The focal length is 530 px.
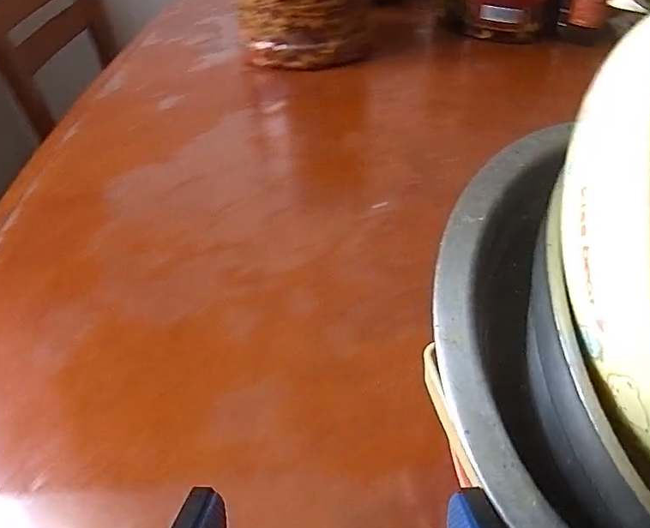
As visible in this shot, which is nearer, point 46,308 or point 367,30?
point 46,308

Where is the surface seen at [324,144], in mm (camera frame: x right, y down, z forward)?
(0, -65, 281)

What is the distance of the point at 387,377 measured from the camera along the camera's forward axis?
0.573 ft

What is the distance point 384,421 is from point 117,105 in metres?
0.29

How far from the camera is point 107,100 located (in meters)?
0.35

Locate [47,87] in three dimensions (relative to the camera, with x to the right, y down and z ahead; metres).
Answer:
(-0.712, -0.492, 1.186)

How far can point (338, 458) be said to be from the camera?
154mm

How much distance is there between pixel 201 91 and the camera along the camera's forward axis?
0.34 meters

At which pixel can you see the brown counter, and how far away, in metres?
(194, 245), 0.228 metres

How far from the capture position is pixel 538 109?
31.4 centimetres

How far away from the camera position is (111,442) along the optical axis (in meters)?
0.16

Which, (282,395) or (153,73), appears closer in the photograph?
(282,395)

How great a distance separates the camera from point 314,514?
0.14m

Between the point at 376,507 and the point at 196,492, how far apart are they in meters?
0.06

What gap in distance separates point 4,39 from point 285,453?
0.97 m

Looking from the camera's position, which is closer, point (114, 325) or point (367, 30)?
point (114, 325)

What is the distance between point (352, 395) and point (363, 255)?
0.07 metres

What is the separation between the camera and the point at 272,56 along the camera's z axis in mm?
351
